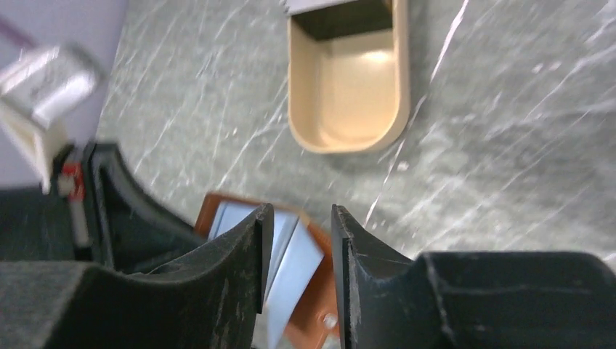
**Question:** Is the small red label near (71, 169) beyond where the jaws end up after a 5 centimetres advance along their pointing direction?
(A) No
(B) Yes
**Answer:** A

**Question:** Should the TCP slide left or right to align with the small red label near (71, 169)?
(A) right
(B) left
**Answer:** B

